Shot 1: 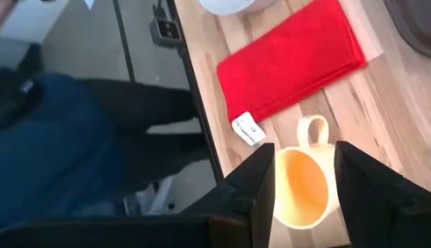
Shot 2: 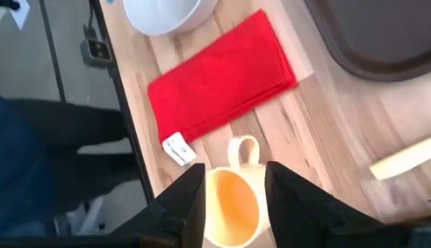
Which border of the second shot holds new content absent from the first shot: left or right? Right.
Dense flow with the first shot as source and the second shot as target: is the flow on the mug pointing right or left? Left.
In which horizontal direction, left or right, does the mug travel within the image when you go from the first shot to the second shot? Left.
